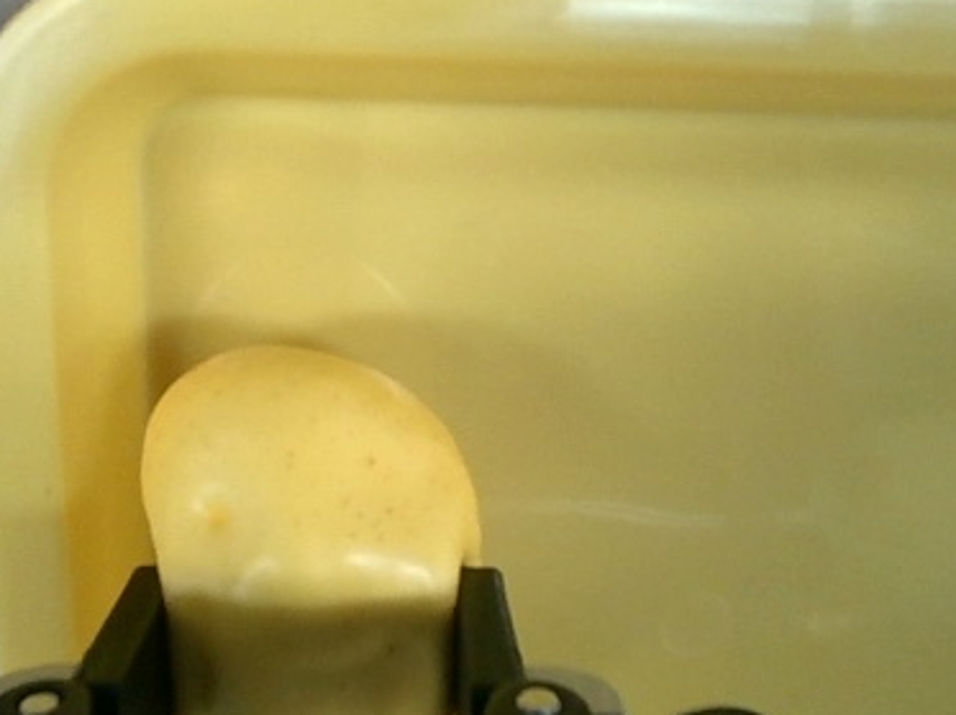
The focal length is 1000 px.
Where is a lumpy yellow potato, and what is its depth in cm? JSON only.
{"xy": [311, 511], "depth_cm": 14.4}
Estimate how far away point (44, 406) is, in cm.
17.7
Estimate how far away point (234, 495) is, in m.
0.145
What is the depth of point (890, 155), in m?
0.186
